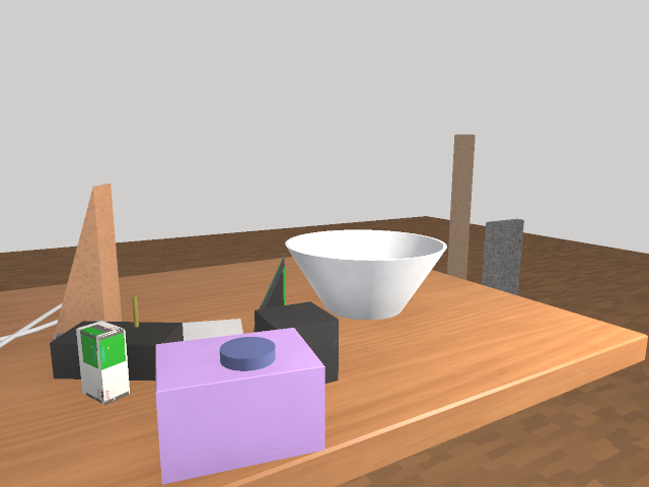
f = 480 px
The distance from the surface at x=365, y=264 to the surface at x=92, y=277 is 270mm.
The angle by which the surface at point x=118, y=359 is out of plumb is 0°.
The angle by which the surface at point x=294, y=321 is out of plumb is 90°.
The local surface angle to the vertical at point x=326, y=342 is 0°.
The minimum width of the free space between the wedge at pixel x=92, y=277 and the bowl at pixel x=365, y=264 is 184mm.
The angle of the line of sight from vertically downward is 79°.
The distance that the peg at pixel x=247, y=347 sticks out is 8mm.
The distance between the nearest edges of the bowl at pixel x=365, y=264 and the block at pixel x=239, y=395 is 137mm.
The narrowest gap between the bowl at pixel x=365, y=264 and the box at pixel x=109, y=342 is 200mm.
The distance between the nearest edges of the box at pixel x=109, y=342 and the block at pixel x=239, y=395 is 51mm.
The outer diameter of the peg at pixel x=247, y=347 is 35mm.
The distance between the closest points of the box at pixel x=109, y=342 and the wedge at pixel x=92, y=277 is 106mm.
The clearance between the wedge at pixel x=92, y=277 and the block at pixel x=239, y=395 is 183mm.
